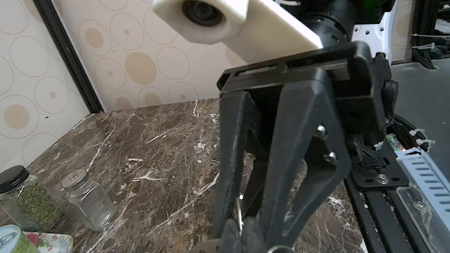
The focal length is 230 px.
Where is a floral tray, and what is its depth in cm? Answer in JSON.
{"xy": [56, 244], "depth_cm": 35.3}
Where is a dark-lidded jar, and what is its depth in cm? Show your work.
Pixel: (23, 197)
Edges: (1, 172), (51, 227)
Span in pixels = sqrt((51 - 1)^2 + (227 - 172)^2) = 74 px
Physical span ≈ 11.1 cm
Distance from the camera = focal length * physical span / span in pixels = 230 * 11.1 / 74 = 34.5 cm
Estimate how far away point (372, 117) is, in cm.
13.1
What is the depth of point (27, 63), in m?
0.631
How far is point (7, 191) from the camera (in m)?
0.342
